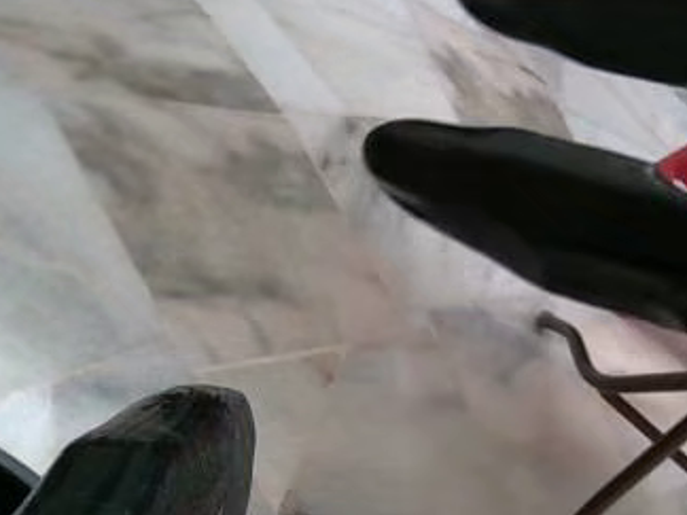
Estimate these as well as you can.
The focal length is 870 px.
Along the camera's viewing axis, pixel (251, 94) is 121.6cm out.
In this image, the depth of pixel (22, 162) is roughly 95.9cm.
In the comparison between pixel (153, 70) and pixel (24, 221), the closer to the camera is pixel (24, 221).
